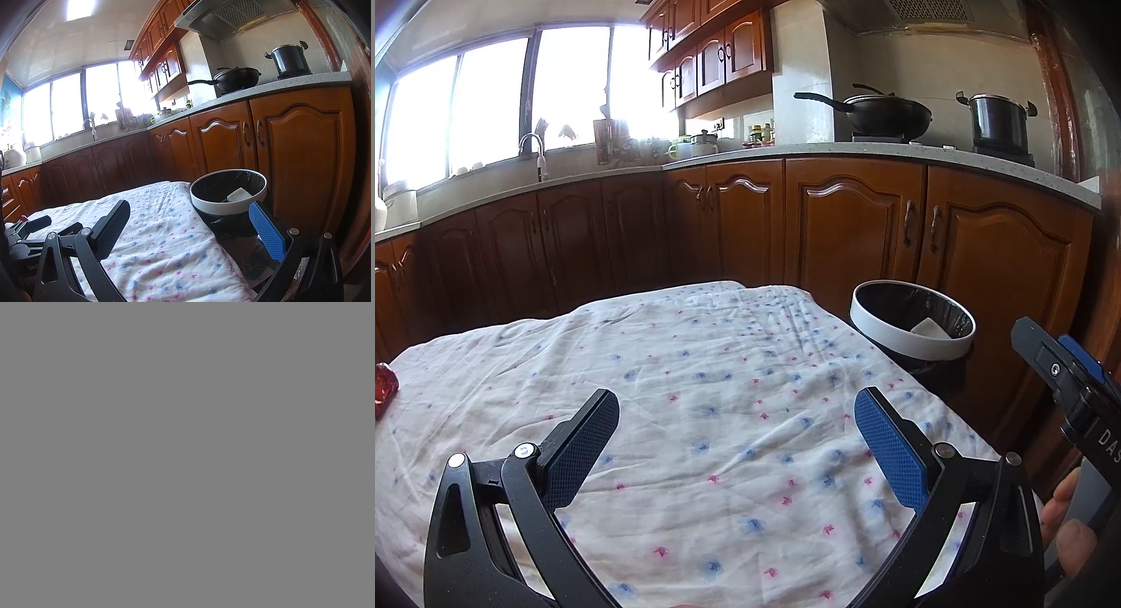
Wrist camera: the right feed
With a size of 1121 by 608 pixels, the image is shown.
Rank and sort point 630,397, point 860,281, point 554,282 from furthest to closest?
point 554,282 > point 860,281 > point 630,397

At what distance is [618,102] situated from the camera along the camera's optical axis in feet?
5.358

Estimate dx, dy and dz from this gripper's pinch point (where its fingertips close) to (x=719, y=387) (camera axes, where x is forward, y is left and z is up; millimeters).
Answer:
(138, 14, -42)

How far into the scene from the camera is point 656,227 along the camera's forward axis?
1.546 m

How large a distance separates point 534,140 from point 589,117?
416 millimetres

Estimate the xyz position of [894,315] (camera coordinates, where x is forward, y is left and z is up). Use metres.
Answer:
(0.443, -0.279, -0.014)

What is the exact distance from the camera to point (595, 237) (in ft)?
4.428

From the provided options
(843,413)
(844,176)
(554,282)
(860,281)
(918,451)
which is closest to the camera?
(918,451)

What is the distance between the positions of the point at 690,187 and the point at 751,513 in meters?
1.342

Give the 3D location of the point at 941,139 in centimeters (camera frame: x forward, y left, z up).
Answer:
(76.1, -81.6, 65.9)

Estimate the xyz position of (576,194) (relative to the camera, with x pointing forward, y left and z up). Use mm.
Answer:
(1208, 788, 564)

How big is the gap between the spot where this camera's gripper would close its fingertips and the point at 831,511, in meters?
0.116

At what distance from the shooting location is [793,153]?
0.760m

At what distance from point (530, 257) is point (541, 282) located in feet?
0.467

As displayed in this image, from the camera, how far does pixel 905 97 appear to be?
2.625 feet

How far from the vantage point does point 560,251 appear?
125.4cm

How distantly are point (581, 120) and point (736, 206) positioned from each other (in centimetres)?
142.6

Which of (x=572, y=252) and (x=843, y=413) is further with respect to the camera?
(x=572, y=252)

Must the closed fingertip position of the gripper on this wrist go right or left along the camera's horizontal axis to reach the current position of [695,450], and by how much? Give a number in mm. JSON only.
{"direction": "left", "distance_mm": 29}

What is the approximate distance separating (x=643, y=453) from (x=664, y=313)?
0.245 metres

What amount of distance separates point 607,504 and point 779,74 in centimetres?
148.9

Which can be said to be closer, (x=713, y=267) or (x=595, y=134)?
(x=713, y=267)

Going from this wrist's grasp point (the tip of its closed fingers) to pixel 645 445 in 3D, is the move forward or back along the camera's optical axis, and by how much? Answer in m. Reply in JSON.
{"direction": "forward", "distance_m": 0.074}

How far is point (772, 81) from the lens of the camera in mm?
1125

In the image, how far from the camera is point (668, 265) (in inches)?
65.96

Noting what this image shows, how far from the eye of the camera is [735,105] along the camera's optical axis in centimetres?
158.9
